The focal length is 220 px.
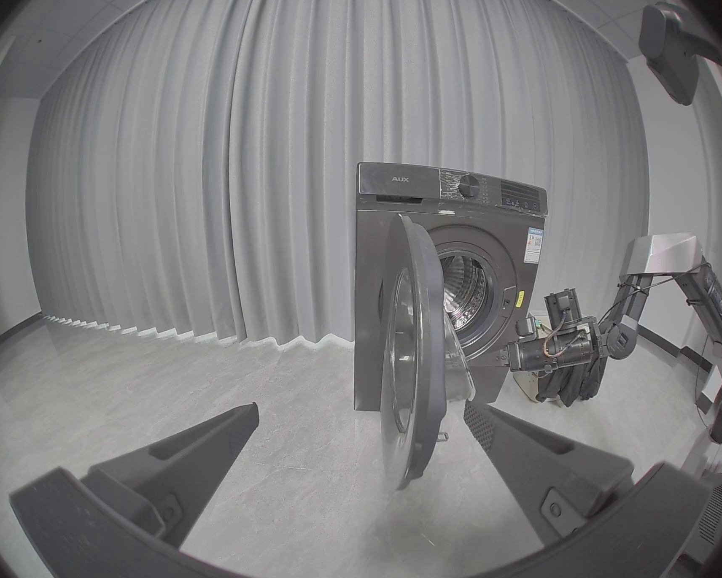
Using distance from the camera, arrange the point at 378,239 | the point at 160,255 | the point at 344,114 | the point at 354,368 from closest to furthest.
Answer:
the point at 378,239 < the point at 354,368 < the point at 344,114 < the point at 160,255

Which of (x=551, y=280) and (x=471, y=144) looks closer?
(x=471, y=144)

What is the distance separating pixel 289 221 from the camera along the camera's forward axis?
1.071 metres

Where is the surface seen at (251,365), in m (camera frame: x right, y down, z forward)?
(-0.558, 0.389, 1.016)

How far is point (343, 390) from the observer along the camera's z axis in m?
0.895

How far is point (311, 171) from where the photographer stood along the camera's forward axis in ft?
3.207

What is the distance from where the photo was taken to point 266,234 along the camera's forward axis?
1032 millimetres

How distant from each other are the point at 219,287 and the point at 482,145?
165.5 centimetres

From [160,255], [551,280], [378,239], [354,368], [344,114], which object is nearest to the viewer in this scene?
[378,239]

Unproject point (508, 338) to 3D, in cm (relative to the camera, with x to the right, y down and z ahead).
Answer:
(51.8, 17.0, 67.5)

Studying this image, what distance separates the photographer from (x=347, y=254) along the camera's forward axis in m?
1.098

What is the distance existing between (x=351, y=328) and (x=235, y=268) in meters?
0.712

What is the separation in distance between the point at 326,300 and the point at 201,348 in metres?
0.828

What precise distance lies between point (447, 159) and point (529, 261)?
2.354 feet

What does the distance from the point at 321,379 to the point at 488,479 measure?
0.770 m

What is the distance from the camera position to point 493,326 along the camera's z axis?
26.07 inches

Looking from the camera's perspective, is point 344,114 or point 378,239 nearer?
point 378,239

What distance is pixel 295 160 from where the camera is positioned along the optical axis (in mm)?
955

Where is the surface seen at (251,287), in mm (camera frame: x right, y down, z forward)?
(-599, -10, 1122)

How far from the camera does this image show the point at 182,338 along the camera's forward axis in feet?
3.853

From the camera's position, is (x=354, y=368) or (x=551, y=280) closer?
(x=354, y=368)

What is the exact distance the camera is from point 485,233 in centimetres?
57.0

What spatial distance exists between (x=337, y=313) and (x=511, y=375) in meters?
0.992
